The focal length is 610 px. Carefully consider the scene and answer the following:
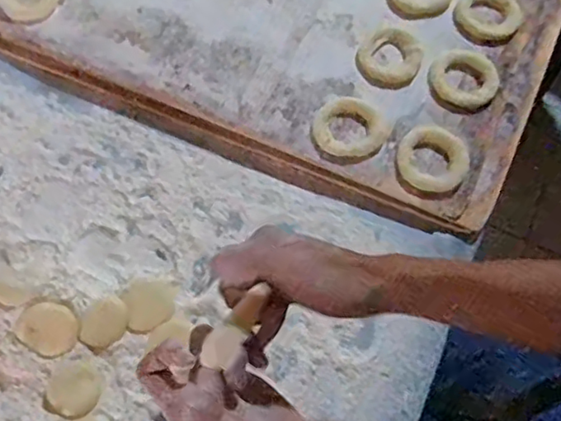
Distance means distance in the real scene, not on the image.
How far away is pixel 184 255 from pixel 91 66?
213 millimetres

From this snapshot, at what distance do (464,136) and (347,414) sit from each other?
0.274 m

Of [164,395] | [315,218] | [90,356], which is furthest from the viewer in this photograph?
[315,218]

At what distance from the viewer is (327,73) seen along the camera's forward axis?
0.593 meters

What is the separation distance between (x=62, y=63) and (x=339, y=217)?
0.314 m

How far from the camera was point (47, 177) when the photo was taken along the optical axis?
576mm

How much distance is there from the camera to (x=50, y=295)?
50.5 centimetres

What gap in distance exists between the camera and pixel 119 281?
535 millimetres

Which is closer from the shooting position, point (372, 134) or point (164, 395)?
point (164, 395)

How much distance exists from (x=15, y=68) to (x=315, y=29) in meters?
0.307

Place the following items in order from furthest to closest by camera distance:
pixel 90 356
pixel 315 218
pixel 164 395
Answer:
pixel 315 218 → pixel 90 356 → pixel 164 395

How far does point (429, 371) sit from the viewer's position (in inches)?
20.82

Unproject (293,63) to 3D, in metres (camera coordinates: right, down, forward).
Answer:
(0.012, -0.144, 0.597)

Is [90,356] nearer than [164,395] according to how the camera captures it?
No

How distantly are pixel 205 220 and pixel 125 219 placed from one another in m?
0.074

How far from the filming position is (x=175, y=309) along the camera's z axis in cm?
53.6

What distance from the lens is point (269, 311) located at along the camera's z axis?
403 mm

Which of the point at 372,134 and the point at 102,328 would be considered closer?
the point at 102,328

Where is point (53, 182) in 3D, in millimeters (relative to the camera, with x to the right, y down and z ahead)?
(-216, -27, 574)

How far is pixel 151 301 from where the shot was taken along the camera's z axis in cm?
53.3

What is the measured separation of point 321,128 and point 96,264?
0.240 metres

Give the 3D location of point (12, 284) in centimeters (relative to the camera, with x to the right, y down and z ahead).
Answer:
(-22.3, 6.1, 50.0)

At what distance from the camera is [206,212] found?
22.47 inches
